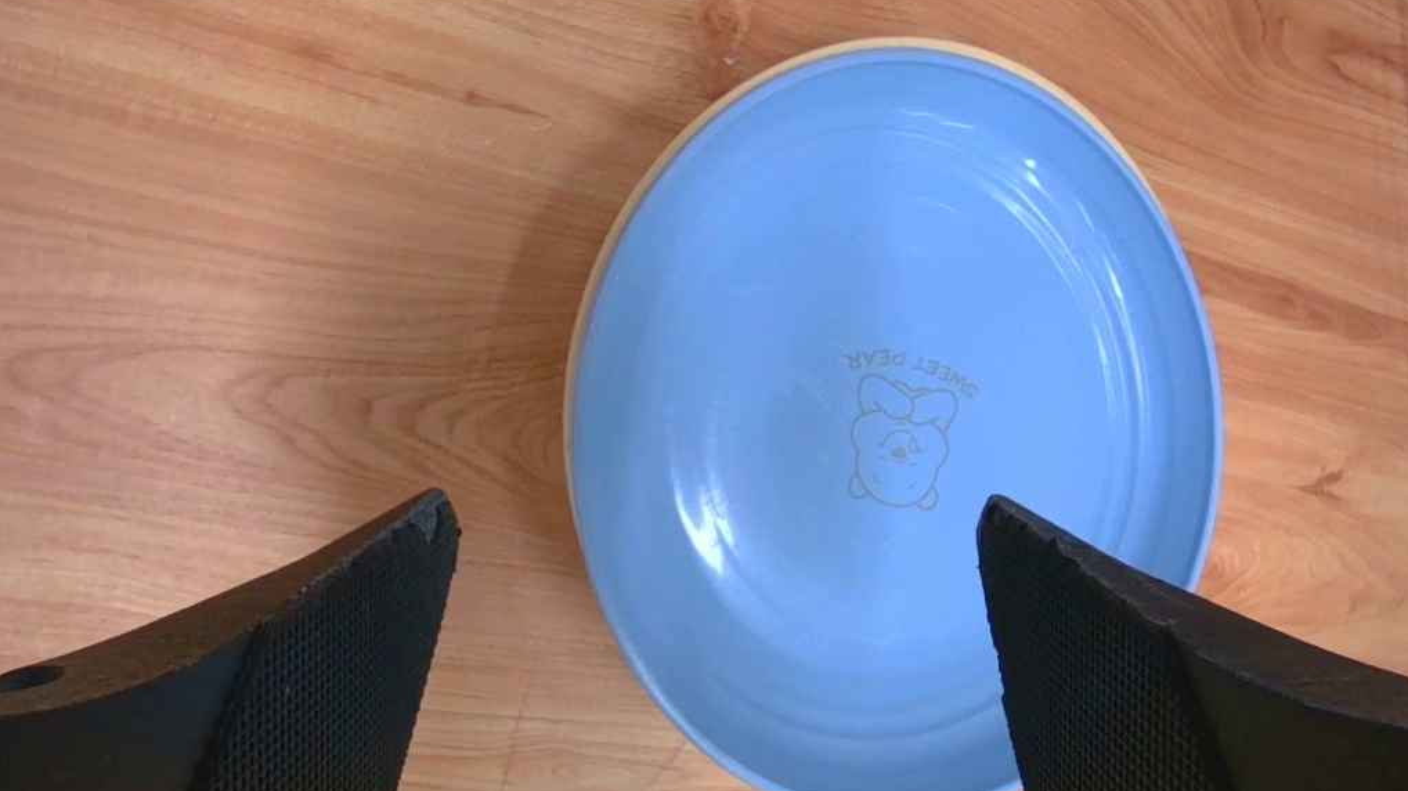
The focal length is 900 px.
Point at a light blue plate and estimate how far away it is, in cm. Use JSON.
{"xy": [894, 336], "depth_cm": 24.2}
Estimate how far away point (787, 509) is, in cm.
23.4
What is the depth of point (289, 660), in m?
0.09
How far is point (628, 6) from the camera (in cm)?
23.7
